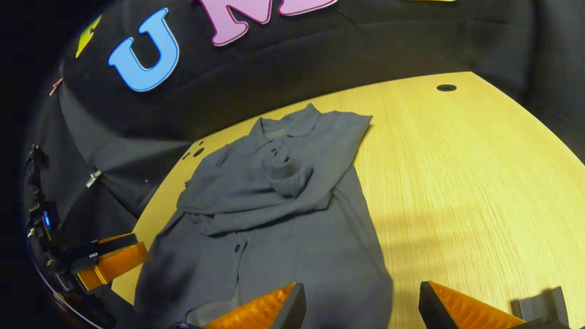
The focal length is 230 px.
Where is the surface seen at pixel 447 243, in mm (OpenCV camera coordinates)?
(166, 97, 194)

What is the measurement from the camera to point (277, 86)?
70.9cm

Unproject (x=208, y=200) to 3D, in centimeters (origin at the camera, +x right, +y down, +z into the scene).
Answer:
(-16.5, 7.3, 41.9)

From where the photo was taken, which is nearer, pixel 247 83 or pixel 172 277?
pixel 172 277

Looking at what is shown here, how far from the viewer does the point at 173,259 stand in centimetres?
39.2

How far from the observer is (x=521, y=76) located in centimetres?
38.8

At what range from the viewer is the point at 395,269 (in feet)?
0.667

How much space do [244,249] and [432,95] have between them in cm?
56.5

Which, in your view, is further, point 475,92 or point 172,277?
point 475,92

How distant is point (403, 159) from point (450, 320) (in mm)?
310

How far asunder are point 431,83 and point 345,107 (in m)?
0.262

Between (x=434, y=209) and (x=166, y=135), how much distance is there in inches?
41.33

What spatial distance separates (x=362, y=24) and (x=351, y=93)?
0.252m

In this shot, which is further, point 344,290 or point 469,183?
point 469,183

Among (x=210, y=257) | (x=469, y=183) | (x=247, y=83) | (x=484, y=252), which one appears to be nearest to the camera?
(x=484, y=252)

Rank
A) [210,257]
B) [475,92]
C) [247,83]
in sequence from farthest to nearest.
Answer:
[247,83]
[475,92]
[210,257]

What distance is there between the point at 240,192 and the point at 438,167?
0.324 meters

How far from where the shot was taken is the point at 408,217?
9.79 inches

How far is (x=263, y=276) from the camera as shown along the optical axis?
272mm

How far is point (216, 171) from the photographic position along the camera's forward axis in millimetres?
610

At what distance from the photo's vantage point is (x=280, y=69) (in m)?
0.651

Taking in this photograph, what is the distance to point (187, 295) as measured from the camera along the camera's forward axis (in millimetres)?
302

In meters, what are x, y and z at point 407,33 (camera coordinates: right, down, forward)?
(0.273, -0.428, 0.479)
